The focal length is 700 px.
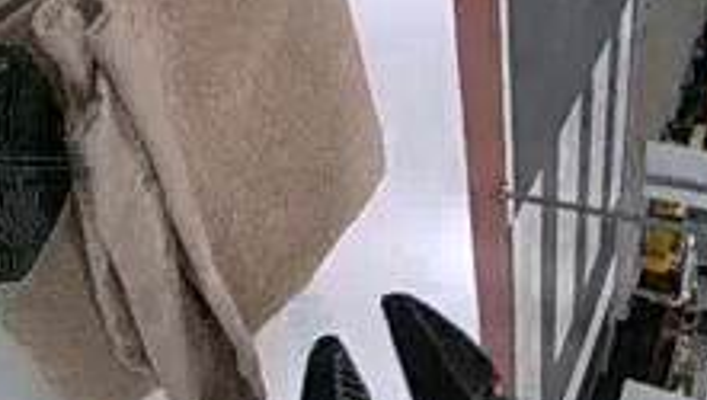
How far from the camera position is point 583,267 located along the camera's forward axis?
6320 mm

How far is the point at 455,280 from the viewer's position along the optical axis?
2.252ft

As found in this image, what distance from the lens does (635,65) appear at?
6.63 m

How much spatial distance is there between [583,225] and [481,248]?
2.77 m

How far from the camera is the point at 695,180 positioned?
7.35 m

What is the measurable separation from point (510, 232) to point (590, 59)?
1.85 metres

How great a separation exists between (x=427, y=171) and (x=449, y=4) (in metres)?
0.14

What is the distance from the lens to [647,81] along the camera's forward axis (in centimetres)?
740.5

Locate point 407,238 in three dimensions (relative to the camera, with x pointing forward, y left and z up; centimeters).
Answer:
(57.6, -4.3, -3.1)

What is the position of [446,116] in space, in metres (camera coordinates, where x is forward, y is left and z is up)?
(0.589, -0.077, 0.071)

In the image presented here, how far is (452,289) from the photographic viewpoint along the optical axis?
27.01 inches

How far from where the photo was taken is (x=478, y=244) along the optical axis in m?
3.51

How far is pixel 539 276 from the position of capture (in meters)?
4.82

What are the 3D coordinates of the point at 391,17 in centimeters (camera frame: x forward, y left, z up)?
(47.7, -2.6, 12.7)

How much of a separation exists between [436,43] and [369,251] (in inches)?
6.71

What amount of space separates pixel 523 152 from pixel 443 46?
11.627 ft

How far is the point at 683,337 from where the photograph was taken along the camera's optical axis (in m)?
9.30
